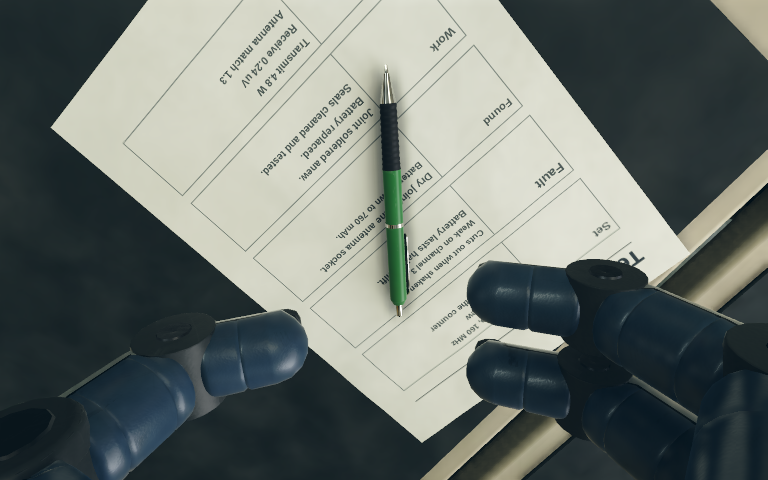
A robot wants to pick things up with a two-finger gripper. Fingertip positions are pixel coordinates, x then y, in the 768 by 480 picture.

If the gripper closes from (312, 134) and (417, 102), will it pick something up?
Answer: No

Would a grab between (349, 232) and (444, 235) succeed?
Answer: Yes

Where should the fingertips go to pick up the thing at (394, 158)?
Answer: [[364, 203], [422, 200]]

